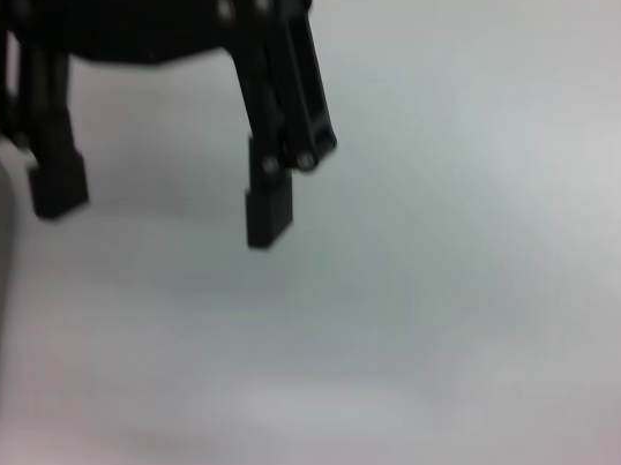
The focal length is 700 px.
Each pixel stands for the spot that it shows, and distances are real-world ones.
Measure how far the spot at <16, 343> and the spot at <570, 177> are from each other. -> Approximately 24.5 centimeters.
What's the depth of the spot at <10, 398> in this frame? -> Close to 27.5 centimeters.
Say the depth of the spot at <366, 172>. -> It's 31.5 centimeters away.
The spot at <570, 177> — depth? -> It's 31.4 centimeters away.
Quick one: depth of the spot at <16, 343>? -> It's roughly 28.3 centimeters from the lens.
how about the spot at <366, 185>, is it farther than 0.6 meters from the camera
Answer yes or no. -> No
